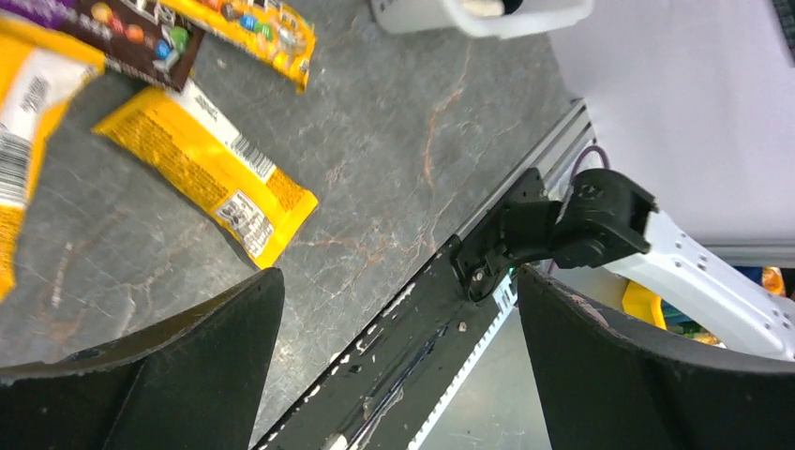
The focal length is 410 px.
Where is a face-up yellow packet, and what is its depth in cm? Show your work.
Location: (170, 126)
Opposite edges: (185, 194), (237, 130)
Size in pixels = sqrt((237 - 185)**2 + (194 - 130)**2) = 82 px
Real size ~ 4.9 cm
Depth = focal length * real size / size in pixels = 410 * 4.9 / 82 = 24.5 cm
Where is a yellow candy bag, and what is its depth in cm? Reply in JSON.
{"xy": [42, 77], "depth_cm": 18.7}
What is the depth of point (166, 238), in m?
0.24
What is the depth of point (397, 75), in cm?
37.3
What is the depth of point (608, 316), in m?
0.10
